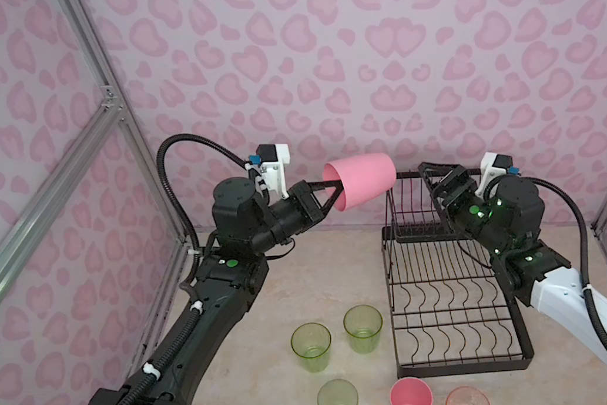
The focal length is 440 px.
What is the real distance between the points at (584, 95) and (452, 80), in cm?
30.1
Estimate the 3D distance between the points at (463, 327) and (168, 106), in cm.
83.0
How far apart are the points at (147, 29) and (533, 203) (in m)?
0.800
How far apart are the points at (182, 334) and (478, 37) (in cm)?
79.1
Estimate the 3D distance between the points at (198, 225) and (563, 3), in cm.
102.7
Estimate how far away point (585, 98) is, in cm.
98.0
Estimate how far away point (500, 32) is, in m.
0.880
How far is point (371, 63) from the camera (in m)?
0.927
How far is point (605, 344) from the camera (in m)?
0.479
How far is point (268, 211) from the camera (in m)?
0.666
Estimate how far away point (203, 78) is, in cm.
93.8
